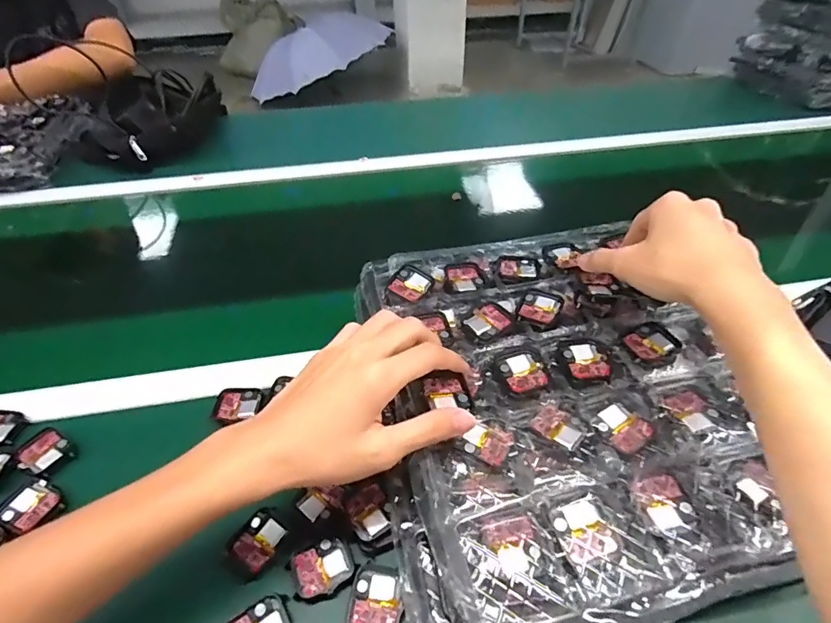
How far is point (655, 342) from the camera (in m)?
0.391
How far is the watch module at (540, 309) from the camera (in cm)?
42.1
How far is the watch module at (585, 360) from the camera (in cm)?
38.5
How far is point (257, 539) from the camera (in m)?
0.353
